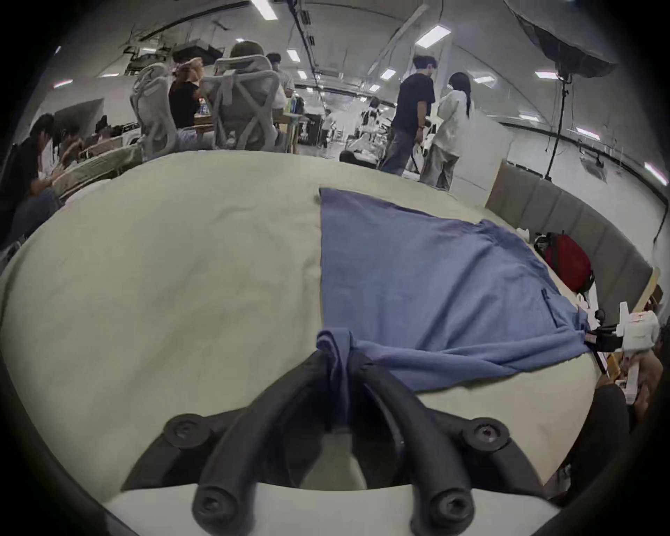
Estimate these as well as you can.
- the spot at [294, 320] distance to camera: 14.1 cm
- the spot at [313, 265] distance to camera: 19.7 cm
- the spot at [373, 118] distance to camera: 287.9 cm
